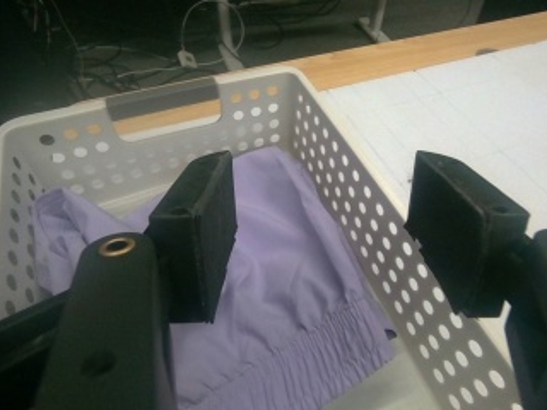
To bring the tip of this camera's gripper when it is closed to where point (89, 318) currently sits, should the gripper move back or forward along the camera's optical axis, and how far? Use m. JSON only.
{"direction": "back", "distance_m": 0.048}

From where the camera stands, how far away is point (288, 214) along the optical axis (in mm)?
268

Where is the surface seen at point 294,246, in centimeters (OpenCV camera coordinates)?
(1.5, 2.9, 25.4)

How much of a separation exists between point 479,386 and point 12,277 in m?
0.24

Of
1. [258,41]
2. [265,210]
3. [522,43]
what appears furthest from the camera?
[258,41]

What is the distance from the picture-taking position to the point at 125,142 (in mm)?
285

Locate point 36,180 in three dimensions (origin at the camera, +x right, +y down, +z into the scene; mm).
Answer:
(-161, -17, 267)

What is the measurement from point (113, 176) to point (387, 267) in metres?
0.22

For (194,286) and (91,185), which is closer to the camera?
(194,286)

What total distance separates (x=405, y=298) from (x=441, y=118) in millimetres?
241

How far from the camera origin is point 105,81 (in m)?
1.56

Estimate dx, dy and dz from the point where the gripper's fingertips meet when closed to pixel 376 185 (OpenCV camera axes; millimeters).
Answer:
(47, -7, 108)

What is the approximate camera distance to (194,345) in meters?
0.20

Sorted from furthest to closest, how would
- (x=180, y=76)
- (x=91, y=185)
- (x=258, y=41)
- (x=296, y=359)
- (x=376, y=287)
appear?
(x=258, y=41), (x=180, y=76), (x=91, y=185), (x=376, y=287), (x=296, y=359)

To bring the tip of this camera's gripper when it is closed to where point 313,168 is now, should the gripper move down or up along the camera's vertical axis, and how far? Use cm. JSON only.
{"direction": "up", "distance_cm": 2.5}

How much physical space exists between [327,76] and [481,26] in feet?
0.94

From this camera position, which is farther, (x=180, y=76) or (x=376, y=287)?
(x=180, y=76)

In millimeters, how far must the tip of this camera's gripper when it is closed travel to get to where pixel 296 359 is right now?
132

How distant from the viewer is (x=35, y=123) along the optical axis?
252 millimetres

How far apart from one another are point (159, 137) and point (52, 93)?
4.089 ft

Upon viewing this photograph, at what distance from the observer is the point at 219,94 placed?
284 millimetres

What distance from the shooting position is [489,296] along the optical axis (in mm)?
79

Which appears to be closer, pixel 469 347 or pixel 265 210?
pixel 469 347

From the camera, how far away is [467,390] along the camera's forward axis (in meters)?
0.18

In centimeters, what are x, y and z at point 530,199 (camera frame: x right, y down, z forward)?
(22.9, -0.5, 31.1)

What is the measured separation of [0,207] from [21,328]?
176 mm

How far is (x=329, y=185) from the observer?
281 millimetres
